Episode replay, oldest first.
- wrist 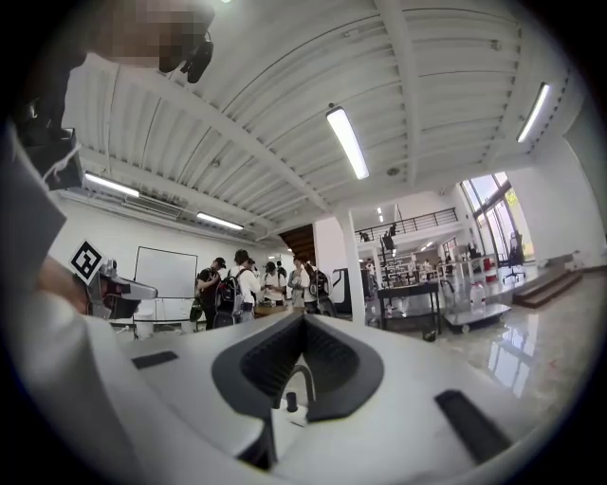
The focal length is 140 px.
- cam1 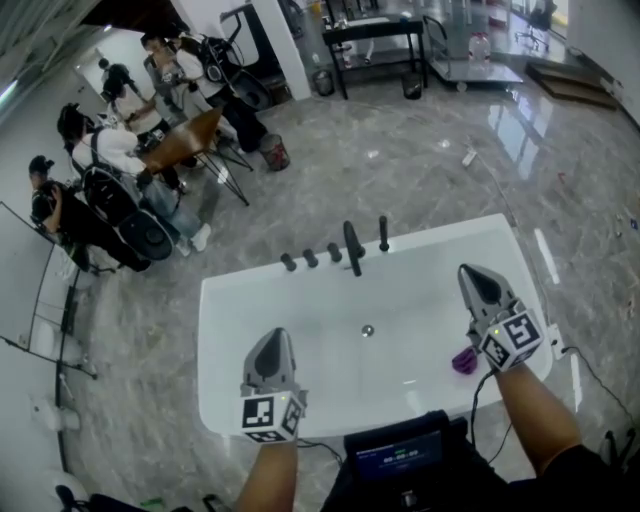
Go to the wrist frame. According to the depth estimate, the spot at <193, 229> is 3.2 metres from the camera.
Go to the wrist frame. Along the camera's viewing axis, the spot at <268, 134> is 1.6 metres out.
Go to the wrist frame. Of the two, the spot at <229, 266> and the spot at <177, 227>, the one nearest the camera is the spot at <177, 227>.
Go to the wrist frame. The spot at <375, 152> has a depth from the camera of 1.9 metres.
